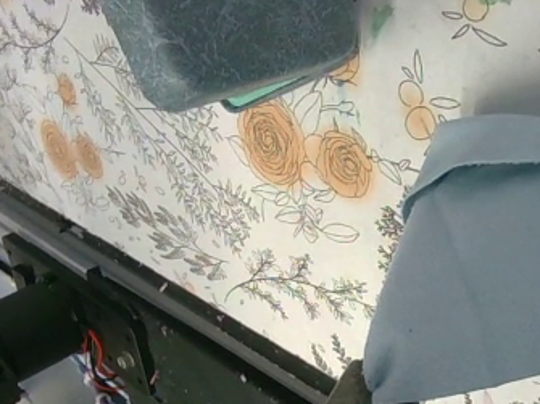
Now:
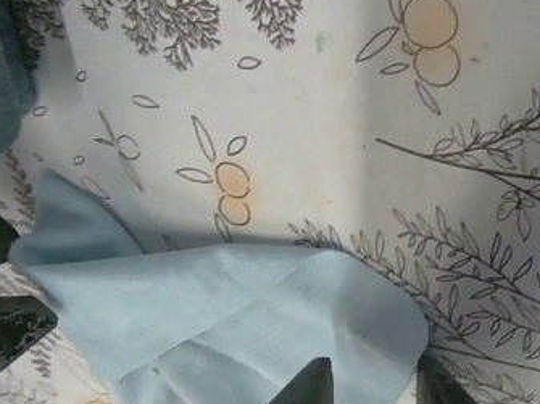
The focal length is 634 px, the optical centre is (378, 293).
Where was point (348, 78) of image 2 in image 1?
out of view
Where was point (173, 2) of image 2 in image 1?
out of view
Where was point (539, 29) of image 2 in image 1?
out of view
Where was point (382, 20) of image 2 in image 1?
out of view
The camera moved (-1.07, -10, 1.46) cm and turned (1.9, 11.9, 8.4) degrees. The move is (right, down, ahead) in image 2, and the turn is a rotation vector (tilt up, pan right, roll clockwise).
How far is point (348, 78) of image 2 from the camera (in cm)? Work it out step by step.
Same point in image 1: out of view, so can't triangulate
Estimated depth: about 12.3 cm
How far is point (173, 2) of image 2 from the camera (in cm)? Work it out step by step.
Same point in image 1: out of view, so can't triangulate
Estimated depth: about 13.1 cm
